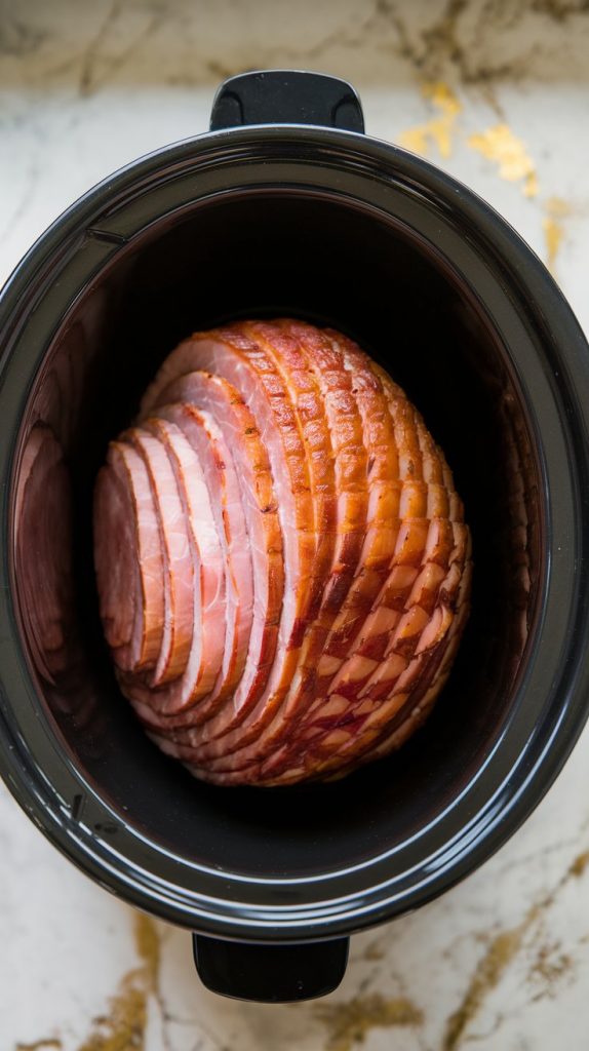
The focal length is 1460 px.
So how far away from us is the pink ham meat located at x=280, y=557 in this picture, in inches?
Around 23.2 in.
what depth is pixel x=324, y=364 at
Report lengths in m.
Around 0.614 m.
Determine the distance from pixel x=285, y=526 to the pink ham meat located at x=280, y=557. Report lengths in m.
Around 0.013 m.
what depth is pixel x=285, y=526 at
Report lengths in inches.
Around 23.2 in.
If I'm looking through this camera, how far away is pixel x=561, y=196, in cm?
Around 69.9 cm.
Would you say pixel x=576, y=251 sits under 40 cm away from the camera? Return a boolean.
False
